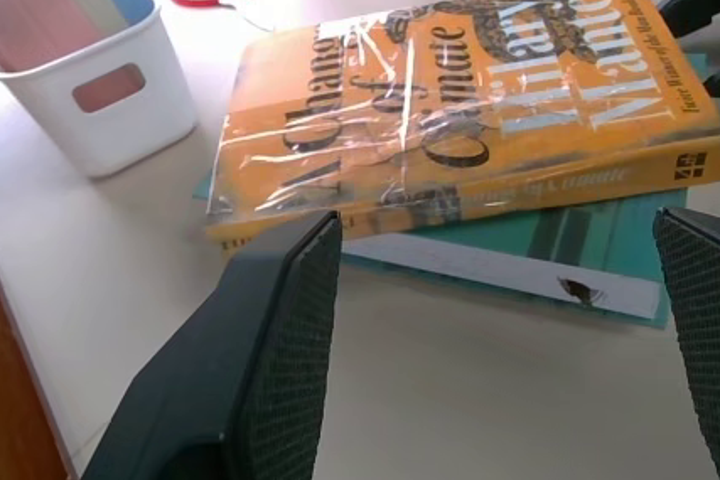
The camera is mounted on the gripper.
Q: Could you tell me how long the book at [548, 95] is in the real world? Use m. A rough figure will do.
A: Approximately 0.23m
